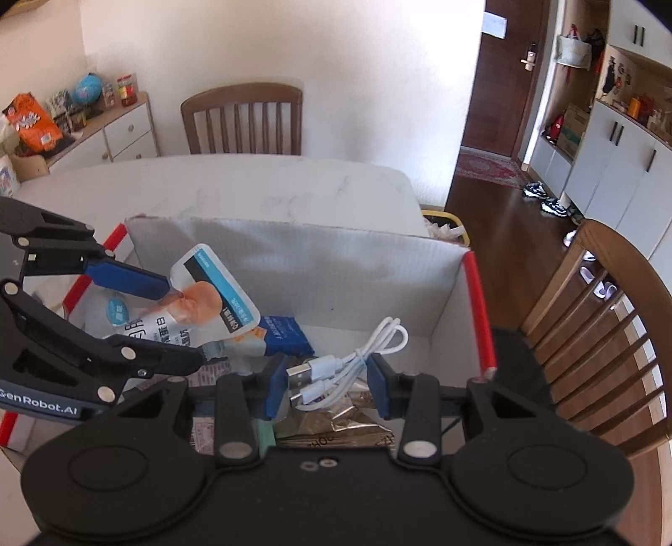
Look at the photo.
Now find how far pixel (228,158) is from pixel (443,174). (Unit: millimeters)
About 920 mm.

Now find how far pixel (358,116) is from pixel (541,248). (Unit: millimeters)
About 1374 mm.

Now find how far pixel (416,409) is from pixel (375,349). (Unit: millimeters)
About 77 mm.

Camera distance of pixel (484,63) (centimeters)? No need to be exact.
About 184 cm.

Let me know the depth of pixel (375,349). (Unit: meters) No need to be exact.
About 0.15 m.

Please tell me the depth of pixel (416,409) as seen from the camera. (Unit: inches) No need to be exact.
About 3 in.

